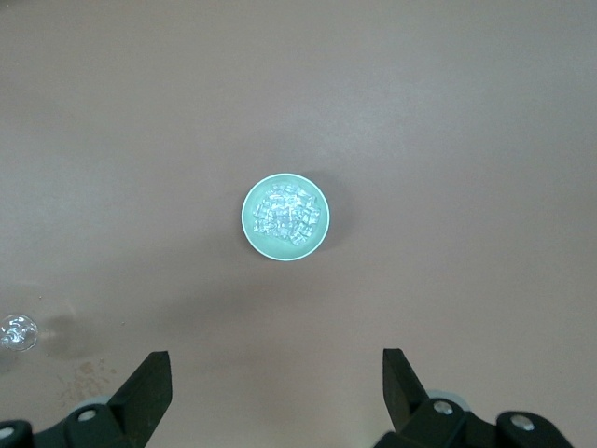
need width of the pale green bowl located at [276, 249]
13.4 centimeters
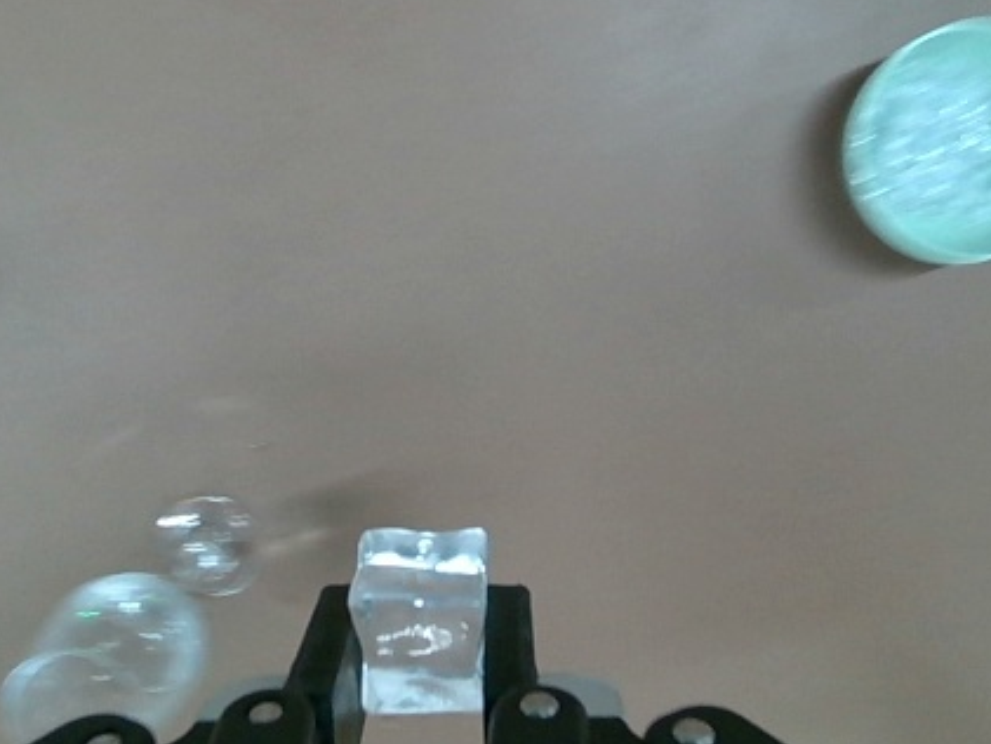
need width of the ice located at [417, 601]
2.1 centimeters
